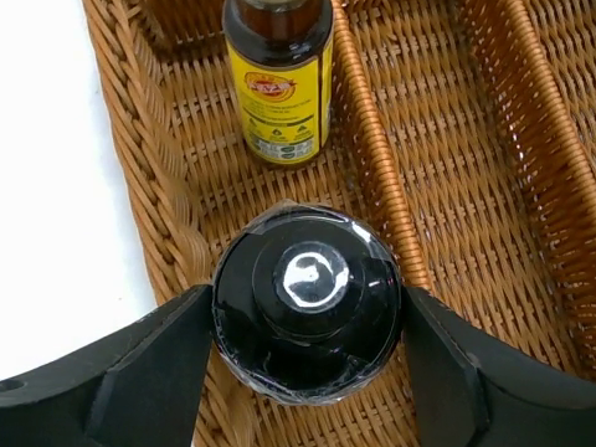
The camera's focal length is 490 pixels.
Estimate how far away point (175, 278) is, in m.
0.196
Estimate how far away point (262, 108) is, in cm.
18.7
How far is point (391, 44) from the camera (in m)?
0.272
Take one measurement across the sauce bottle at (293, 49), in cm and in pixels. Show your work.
Physical size ≈ 3.4 cm
Edge pixels: (228, 54), (331, 47)
Size in the image = √((331 - 228)² + (54 - 47)²) = 103 px
